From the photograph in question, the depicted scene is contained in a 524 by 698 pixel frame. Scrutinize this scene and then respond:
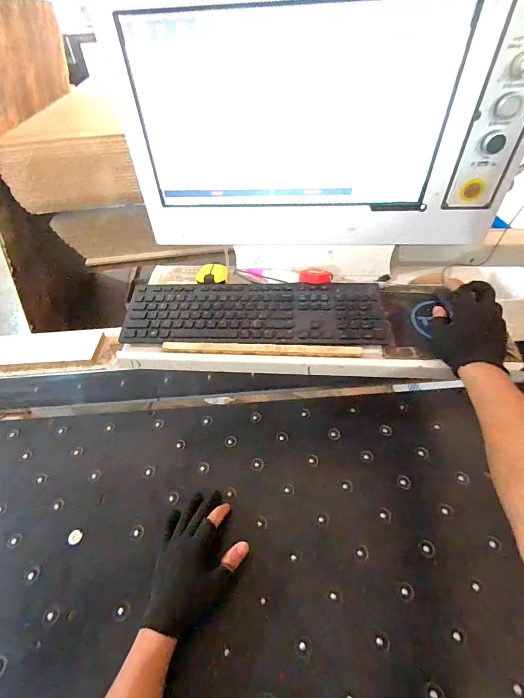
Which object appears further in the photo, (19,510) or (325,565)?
(19,510)

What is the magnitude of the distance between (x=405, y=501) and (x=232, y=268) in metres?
0.516

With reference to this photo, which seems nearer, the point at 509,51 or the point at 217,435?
the point at 509,51

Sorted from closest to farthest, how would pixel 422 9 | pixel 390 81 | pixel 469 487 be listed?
pixel 422 9, pixel 390 81, pixel 469 487

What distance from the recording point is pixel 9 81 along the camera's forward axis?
4.559 feet

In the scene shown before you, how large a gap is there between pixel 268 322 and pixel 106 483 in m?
0.412

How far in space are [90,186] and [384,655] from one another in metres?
1.724

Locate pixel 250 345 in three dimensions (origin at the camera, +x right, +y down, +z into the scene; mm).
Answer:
(-18, -5, 523)

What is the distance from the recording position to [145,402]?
28.03 inches

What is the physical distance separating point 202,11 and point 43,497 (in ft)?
2.543

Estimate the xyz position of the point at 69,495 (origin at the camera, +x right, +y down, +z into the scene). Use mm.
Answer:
(-341, 260, 580)

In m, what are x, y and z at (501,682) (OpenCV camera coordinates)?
(0.288, 0.401, 0.394)

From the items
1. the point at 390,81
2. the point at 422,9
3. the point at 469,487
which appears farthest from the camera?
the point at 469,487

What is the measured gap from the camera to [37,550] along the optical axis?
20.54 inches

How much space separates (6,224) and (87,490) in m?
1.418

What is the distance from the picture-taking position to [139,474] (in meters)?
0.596

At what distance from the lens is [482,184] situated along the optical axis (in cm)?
51.7

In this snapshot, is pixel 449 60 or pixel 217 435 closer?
pixel 449 60

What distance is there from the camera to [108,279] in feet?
6.273

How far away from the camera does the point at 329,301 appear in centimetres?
56.1

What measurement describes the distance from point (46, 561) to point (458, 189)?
88.0 centimetres

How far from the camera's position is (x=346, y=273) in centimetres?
62.6

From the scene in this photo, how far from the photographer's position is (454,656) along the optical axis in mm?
416
